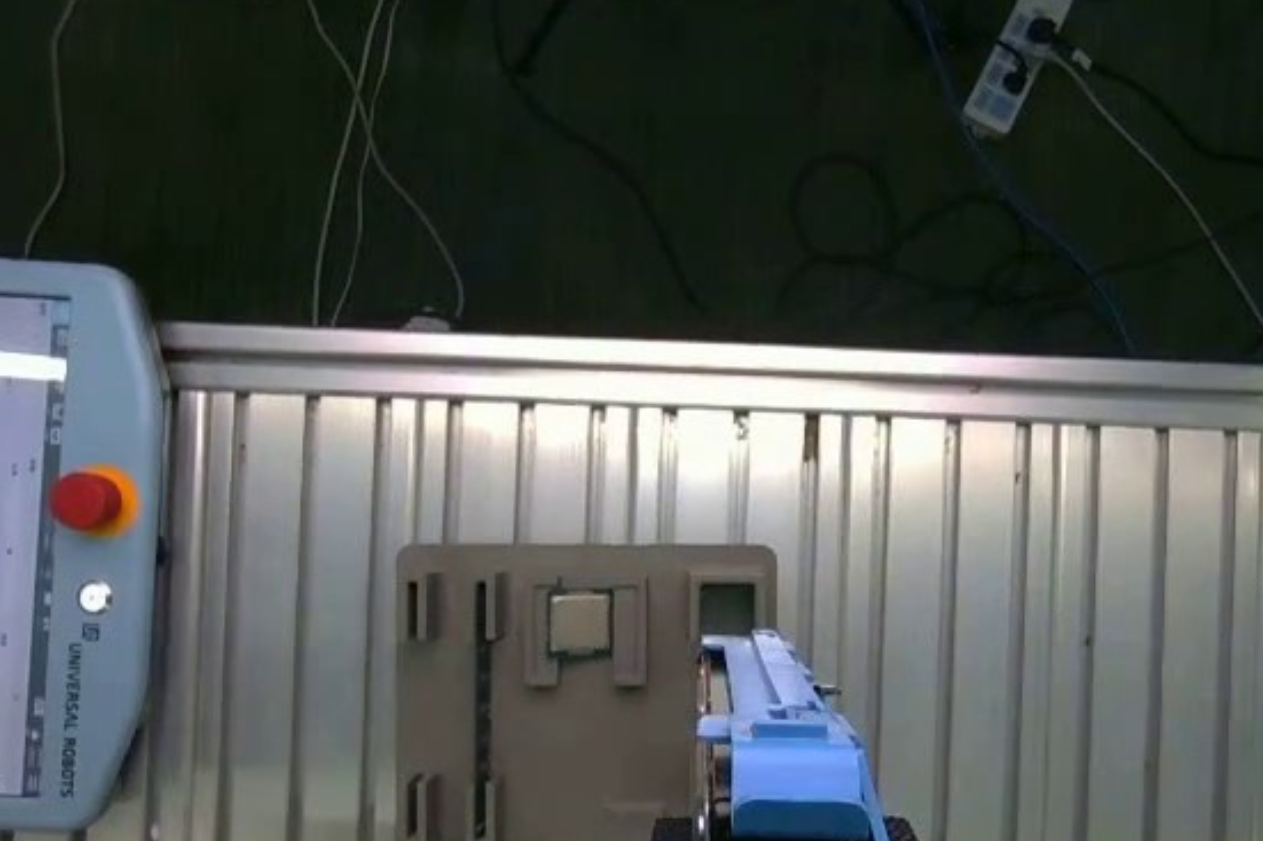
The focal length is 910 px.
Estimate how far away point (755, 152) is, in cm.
134.6
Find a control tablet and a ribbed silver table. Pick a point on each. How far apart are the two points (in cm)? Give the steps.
Control tablet: at (46, 571), depth ≈ 47.2 cm
Ribbed silver table: at (1135, 640), depth ≈ 51.5 cm
Difference across the image ≈ 59.1 cm
Depth difference = 51.5 - 47.2 = 4.3 cm
Distance = √(difference across the image² + depth difference²) = √(59.1² + 4.3²) = 59.3 cm
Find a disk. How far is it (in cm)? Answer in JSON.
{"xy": [780, 752], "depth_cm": 12.8}
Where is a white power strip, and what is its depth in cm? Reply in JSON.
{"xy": [1014, 53], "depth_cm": 134.9}
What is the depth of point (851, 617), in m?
0.512
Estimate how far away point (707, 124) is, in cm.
134.5
